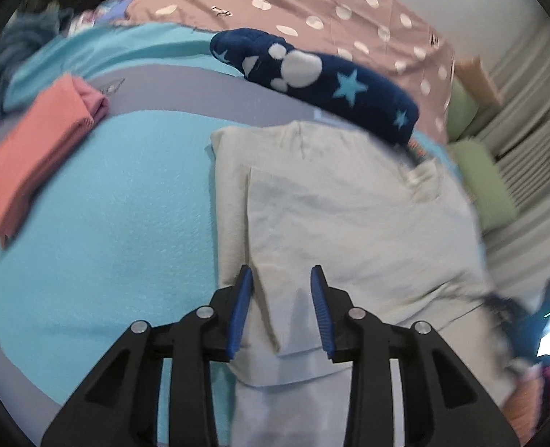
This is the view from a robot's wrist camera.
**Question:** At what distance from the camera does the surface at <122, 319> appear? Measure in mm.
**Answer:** 92 millimeters.

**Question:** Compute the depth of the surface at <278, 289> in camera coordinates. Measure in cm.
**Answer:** 12.4 centimeters.

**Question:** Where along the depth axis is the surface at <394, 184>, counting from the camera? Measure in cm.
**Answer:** 24.3 centimeters.

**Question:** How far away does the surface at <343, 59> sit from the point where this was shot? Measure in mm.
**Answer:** 264 millimeters.

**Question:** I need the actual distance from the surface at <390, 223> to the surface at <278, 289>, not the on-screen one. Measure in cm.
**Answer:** 14.0 centimeters.

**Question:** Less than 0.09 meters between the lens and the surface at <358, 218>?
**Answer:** No.

